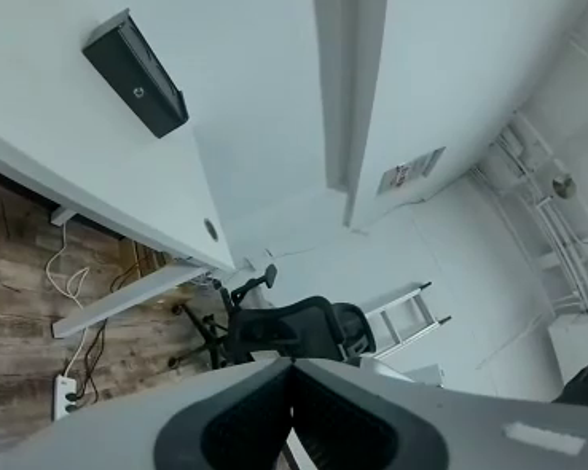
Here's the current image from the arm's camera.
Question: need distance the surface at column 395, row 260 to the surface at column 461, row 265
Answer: Around 0.68 m

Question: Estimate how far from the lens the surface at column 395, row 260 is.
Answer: Around 2.13 m

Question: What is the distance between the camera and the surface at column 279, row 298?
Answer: Around 2.05 m

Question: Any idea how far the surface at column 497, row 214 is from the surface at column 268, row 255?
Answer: Around 2.49 m

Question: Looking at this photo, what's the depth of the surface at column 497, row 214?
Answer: Around 2.19 m

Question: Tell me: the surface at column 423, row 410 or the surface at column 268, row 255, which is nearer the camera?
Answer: The surface at column 423, row 410

